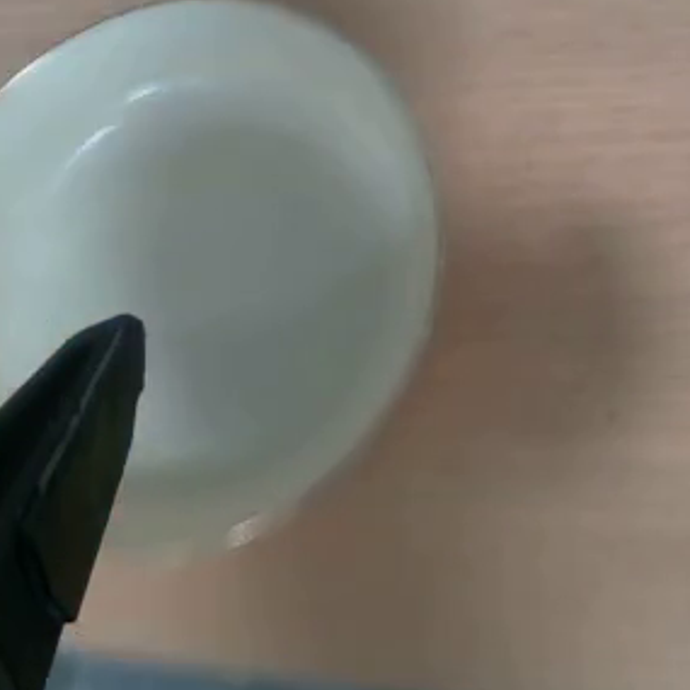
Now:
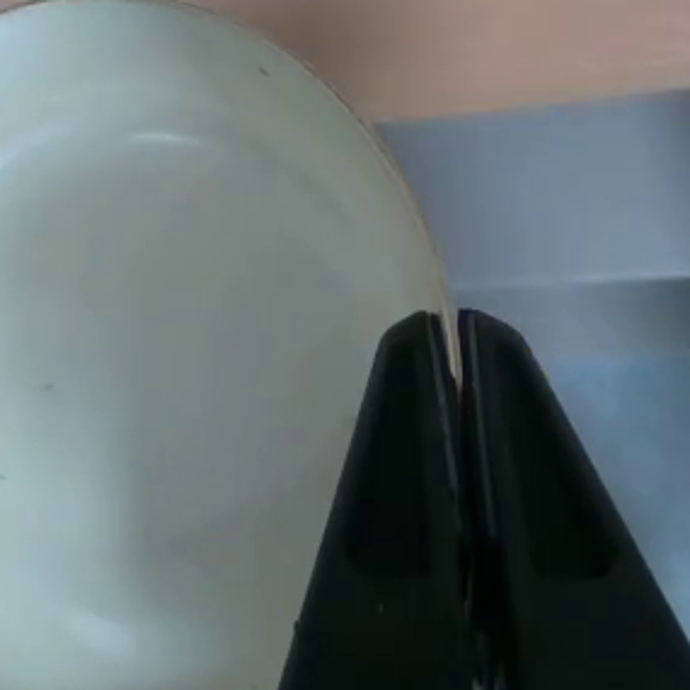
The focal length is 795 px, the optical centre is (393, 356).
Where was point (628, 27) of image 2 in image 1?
out of view
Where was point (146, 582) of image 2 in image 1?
out of view
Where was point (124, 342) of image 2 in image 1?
out of view
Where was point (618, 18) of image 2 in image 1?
out of view
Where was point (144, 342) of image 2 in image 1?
out of view
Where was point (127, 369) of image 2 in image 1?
out of view
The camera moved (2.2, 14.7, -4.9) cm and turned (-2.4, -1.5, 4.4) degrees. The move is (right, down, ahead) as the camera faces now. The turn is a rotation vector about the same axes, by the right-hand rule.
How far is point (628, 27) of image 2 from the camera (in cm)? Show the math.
Match in image 1: out of view, so can't triangulate
Depth by eye ≈ 20.8 cm
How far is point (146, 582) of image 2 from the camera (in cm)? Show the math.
Match in image 1: out of view, so can't triangulate
Depth by eye ≈ 15.1 cm
